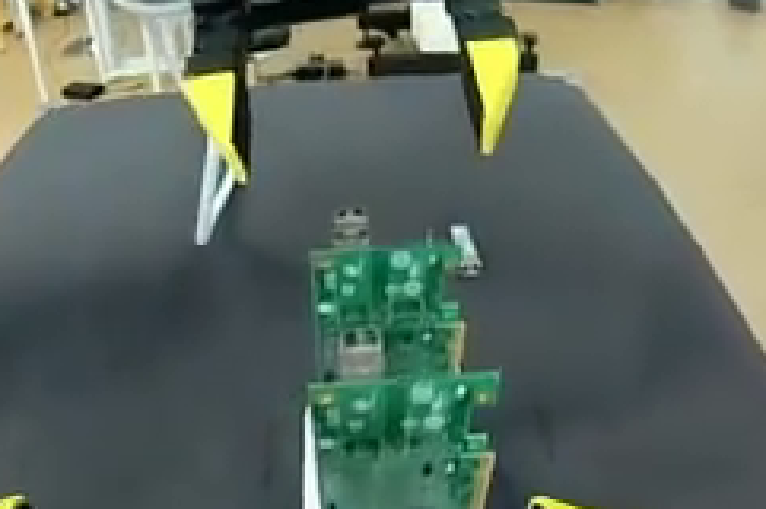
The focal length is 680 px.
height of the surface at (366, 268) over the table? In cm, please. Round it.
The surface at (366, 268) is 14 cm above the table.
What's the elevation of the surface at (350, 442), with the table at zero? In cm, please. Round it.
Measured up from the table, the surface at (350, 442) is at 11 cm.
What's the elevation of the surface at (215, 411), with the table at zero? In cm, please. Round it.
Measured up from the table, the surface at (215, 411) is at 0 cm.
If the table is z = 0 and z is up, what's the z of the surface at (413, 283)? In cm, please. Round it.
Measured up from the table, the surface at (413, 283) is at 13 cm.
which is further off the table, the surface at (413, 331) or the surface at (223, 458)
Of the surface at (413, 331) and the surface at (223, 458), the surface at (413, 331) is higher.
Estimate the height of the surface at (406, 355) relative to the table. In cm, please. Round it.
The surface at (406, 355) is 8 cm above the table.
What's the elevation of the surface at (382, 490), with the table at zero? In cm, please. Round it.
Measured up from the table, the surface at (382, 490) is at 8 cm.
